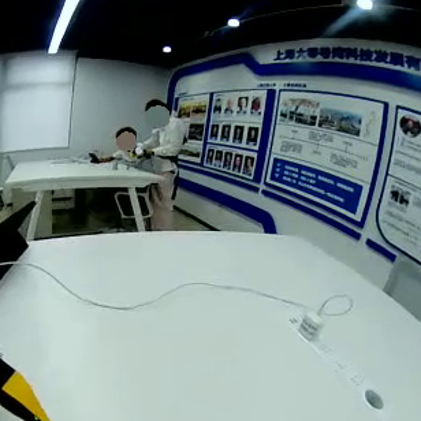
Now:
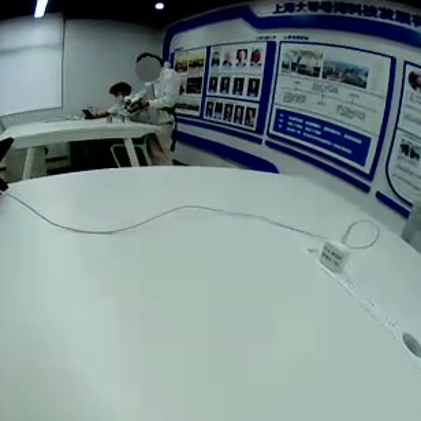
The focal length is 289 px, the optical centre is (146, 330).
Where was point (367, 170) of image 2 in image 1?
[358, 217]
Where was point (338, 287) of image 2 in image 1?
[312, 354]
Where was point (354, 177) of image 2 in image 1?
[346, 224]
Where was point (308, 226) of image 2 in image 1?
[293, 294]
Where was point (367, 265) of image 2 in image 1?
[343, 329]
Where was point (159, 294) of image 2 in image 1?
[167, 369]
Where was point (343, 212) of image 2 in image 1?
[327, 278]
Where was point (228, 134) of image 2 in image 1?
[227, 182]
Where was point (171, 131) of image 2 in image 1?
[173, 179]
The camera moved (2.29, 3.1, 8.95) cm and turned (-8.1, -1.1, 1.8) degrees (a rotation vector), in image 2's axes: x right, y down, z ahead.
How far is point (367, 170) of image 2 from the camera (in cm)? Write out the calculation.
Match in image 1: (358, 217)
Lens distortion: too large to triangulate
Depth ≈ 136.1 cm
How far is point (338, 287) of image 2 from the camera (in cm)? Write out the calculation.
Match in image 1: (312, 354)
Lens distortion: too large to triangulate
Depth ≈ 32.4 cm
